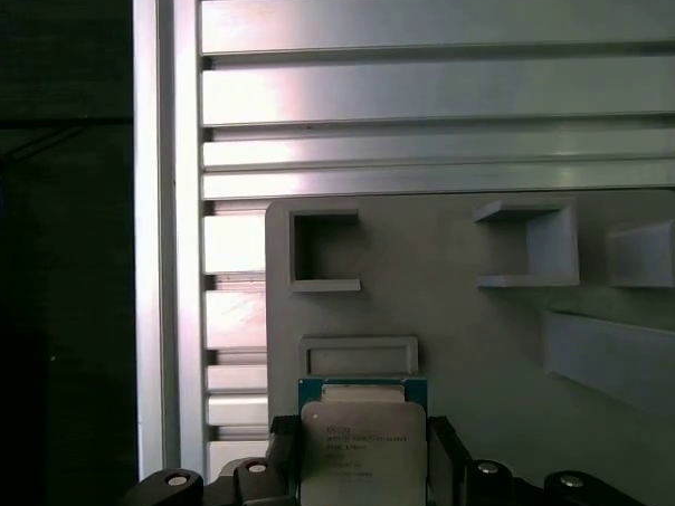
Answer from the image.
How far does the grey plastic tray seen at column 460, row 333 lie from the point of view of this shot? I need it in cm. 22.6 cm
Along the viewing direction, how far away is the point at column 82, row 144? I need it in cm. 110.5 cm
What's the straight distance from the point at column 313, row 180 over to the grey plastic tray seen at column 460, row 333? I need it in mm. 111 mm
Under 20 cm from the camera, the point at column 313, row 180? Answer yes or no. no
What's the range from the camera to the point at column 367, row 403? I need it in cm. 14.8 cm
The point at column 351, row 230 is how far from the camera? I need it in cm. 23.0 cm
